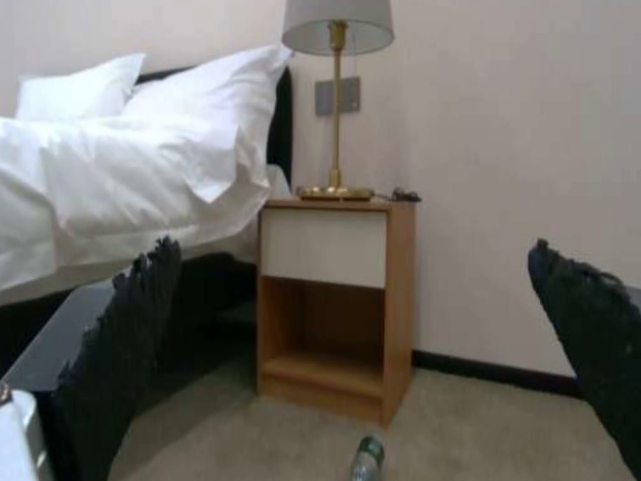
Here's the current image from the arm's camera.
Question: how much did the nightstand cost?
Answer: can't tell from a photo

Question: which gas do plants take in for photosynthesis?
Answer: carbon dioxide

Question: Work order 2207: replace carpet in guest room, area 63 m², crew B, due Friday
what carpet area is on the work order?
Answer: 63 m²

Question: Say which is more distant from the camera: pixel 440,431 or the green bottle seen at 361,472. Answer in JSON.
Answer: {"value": "pixel 440,431"}

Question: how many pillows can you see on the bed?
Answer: two

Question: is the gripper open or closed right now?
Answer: open

